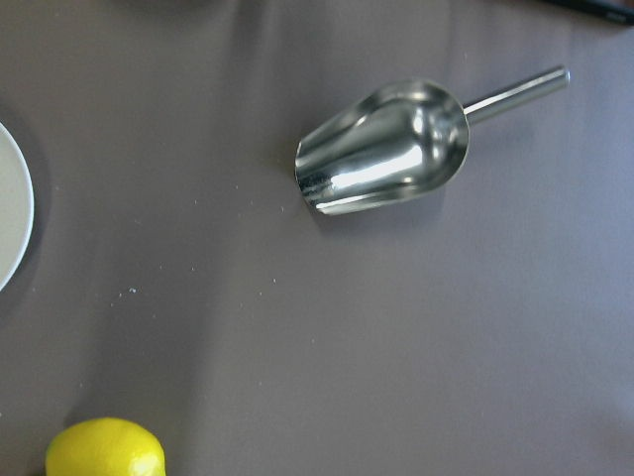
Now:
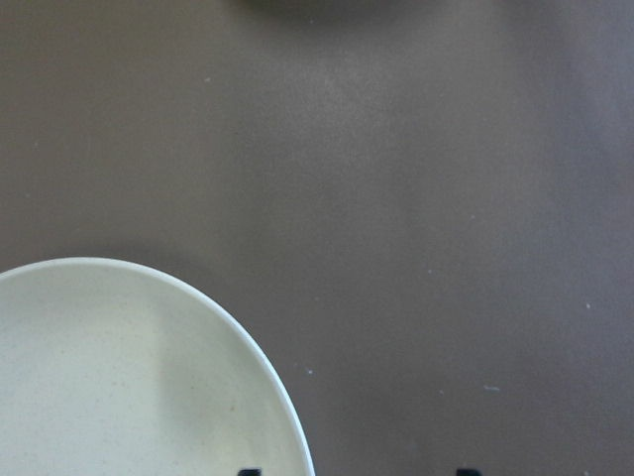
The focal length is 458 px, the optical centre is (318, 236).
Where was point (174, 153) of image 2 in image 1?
[26, 51]
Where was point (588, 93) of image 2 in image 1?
[249, 104]
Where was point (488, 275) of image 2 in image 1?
[162, 172]
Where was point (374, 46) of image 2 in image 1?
[158, 35]
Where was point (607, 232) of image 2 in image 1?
[224, 172]
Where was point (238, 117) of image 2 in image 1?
[68, 45]
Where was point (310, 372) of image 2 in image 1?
[59, 188]
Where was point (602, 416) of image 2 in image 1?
[182, 246]
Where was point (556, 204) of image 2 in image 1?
[207, 151]
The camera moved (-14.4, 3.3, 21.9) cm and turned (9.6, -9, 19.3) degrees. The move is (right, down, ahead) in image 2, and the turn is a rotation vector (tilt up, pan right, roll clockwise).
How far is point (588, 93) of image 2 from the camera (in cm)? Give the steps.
Same point in image 1: (249, 104)
Lens distortion: small
Corrected for the turn = (249, 104) rotated by (-9.6, 9, -19.3) degrees = (296, 201)
Shift in x = 296 - 588 = -292 px
Pixels from centre = 296 - 318 = -22 px
Depth = (focal length * move right - pixels from centre * move ahead) / shift = (458 * (-14.4) - (-22) * 21.9) / (-292) = (-6595.2 - (-481.8)) / (-292) = -6113.4 / (-292) = 20.9 cm
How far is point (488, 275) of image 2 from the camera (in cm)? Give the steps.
Same point in image 1: (162, 172)
Lens distortion: small
Corrected for the turn = (162, 172) rotated by (-9.6, 9, -19.3) degrees = (239, 290)
Shift in x = 239 - 488 = -249 px
Pixels from centre = 239 - 318 = -79 px
Depth = (focal length * move right - pixels from centre * move ahead) / shift = (458 * (-14.4) - (-79) * 21.9) / (-249) = (-6595.2 - (-1730.1)) / (-249) = -4865.1 / (-249) = 19.5 cm
